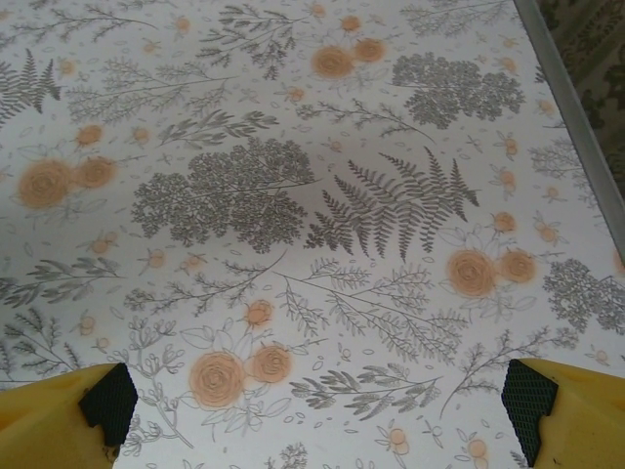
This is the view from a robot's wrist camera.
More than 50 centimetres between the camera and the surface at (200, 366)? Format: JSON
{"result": false}
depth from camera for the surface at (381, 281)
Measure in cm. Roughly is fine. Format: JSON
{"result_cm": 31}
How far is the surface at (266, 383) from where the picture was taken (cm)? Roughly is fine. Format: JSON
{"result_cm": 28}
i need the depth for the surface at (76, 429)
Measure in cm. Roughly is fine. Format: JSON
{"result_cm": 7}
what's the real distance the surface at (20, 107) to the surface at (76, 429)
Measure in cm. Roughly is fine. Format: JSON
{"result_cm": 38}
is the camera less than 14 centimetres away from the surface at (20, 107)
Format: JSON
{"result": false}
